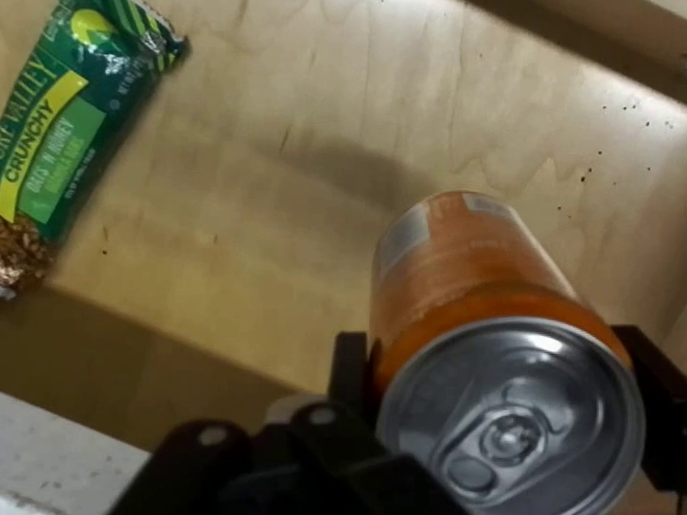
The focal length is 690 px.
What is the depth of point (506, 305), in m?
0.138
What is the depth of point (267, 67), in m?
0.276
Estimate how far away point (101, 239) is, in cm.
30.1
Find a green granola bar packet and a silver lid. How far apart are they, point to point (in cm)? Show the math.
Green granola bar packet: at (108, 46), depth ≈ 25.7 cm
Silver lid: at (511, 408), depth ≈ 14.1 cm
Offset in the image plane ≈ 17.0 cm
Depth offset = 25.7 − 14.1 = 11.6 cm
Straight-line distance = √(offset in the image plane² + depth offset²) = √(17.0² + 11.6²) = 20.6 cm
